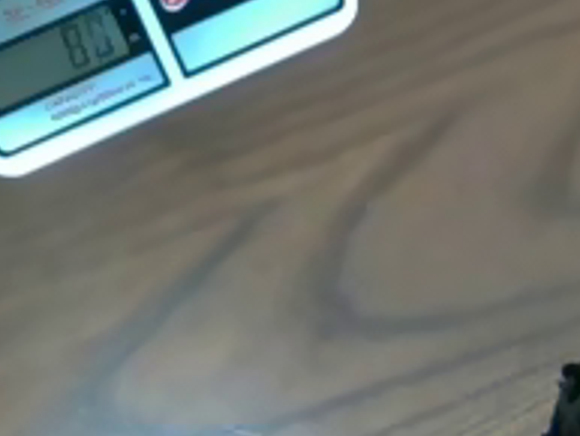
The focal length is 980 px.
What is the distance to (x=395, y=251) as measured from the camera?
14.72 inches

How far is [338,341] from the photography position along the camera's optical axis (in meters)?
0.365

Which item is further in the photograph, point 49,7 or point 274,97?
point 274,97

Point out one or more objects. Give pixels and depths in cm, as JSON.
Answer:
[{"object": "white scale", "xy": [136, 40], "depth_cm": 34.5}]

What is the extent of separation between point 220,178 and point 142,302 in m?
0.053

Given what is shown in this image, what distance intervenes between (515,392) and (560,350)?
0.023 metres

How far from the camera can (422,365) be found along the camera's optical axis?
1.216 feet

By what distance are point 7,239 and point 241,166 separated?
0.090 meters

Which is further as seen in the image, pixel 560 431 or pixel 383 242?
pixel 383 242

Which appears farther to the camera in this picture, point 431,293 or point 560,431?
point 431,293

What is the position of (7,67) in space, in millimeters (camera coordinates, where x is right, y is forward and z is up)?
(-100, 332, 52)

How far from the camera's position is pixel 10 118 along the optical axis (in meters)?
0.331

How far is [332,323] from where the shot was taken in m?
0.366

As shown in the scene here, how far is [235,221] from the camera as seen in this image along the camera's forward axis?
1.188ft

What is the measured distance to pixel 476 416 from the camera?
37.3 centimetres

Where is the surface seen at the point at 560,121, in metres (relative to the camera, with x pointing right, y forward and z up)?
(0.099, 0.395, 0.038)

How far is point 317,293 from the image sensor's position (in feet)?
1.199

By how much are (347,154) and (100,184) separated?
9.2cm
